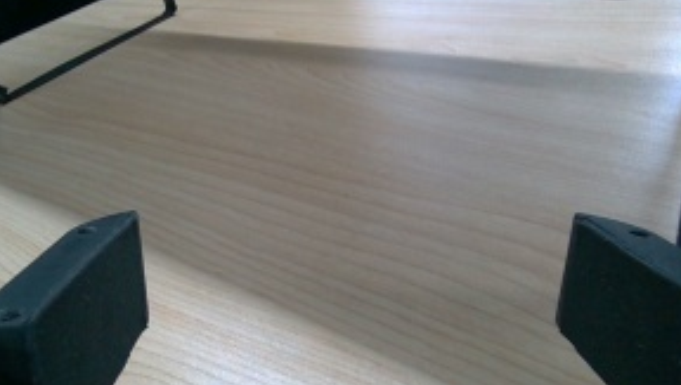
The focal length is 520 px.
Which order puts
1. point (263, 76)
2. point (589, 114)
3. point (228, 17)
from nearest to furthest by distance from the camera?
point (589, 114) → point (263, 76) → point (228, 17)

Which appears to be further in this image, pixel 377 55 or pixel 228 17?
pixel 228 17

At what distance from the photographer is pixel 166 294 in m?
0.202

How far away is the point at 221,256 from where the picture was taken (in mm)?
216

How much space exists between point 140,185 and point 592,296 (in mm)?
236

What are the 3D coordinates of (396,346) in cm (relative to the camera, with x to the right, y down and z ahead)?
(1.8, 5.1, 17.0)

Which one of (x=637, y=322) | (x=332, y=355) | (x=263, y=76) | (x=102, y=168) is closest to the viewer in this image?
(x=637, y=322)

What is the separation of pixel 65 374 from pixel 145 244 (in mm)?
173

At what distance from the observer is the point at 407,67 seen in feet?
1.110

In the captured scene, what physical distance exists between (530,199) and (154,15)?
1.453 feet

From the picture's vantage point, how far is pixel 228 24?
456 mm

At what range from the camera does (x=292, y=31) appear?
1.371 feet

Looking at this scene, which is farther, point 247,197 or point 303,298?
point 247,197

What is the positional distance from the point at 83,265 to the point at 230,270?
0.453ft

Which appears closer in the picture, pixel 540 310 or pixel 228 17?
pixel 540 310

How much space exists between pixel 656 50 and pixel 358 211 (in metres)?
0.210

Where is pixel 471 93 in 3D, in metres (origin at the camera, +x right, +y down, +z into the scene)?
(0.074, -0.056, 0.299)

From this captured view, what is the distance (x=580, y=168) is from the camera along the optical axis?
0.232m

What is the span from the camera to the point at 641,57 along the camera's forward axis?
0.998ft

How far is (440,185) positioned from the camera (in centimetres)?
23.6

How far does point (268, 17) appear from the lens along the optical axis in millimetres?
455

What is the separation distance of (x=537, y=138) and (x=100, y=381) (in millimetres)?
229

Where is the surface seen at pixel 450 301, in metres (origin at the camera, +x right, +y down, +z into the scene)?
(0.038, 0.038, 0.182)
